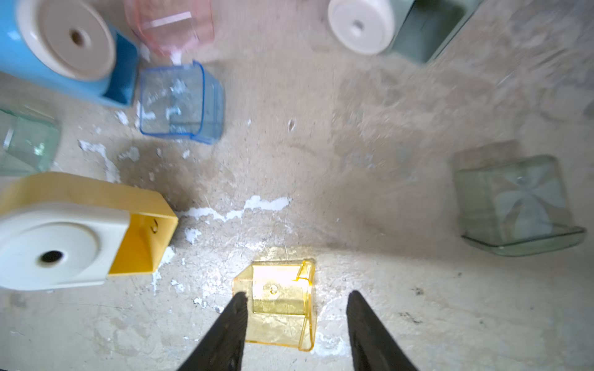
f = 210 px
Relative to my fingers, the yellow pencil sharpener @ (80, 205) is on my left.
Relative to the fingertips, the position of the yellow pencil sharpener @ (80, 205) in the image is higher.
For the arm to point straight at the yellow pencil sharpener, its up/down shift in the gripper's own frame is 2.3 cm up.
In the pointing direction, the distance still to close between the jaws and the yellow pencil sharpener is 4.0 cm.
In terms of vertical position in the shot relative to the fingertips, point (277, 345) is further down.
